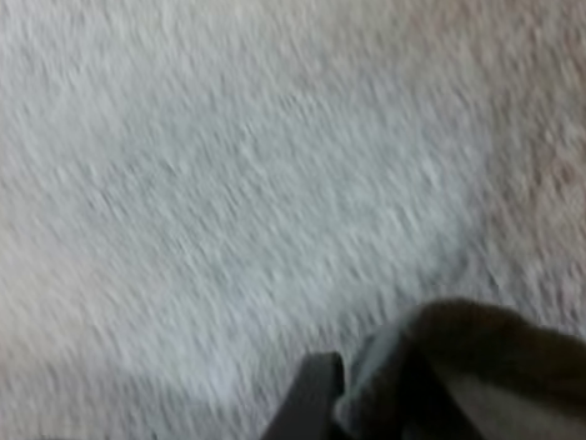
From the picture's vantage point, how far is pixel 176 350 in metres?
0.271

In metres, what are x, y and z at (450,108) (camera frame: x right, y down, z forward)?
(0.042, -0.030, 0.202)

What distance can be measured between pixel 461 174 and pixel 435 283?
0.106 feet

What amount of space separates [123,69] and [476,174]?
4.92 inches

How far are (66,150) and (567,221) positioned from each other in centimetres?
17.6

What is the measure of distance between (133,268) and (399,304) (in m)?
0.103

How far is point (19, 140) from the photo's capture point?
0.951ft

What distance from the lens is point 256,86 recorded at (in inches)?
9.15

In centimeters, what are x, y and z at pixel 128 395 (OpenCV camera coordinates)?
(-6.2, 6.6, 28.8)

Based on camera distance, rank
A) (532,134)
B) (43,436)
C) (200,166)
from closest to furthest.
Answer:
1. (532,134)
2. (200,166)
3. (43,436)

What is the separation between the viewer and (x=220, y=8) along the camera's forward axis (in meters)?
0.233

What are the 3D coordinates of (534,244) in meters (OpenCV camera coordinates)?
(0.063, 0.006, 0.197)

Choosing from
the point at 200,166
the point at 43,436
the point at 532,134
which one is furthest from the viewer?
the point at 43,436

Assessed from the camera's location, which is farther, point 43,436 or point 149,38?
point 43,436

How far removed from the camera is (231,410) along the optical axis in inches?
10.37

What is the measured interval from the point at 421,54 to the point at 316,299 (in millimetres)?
81

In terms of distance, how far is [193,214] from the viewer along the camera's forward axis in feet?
0.836

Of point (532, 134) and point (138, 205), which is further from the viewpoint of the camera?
point (138, 205)

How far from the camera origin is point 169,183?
0.844 feet

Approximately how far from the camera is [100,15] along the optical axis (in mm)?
258

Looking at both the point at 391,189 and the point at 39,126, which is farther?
the point at 39,126

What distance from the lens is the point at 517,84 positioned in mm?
191

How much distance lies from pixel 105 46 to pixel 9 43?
46 millimetres
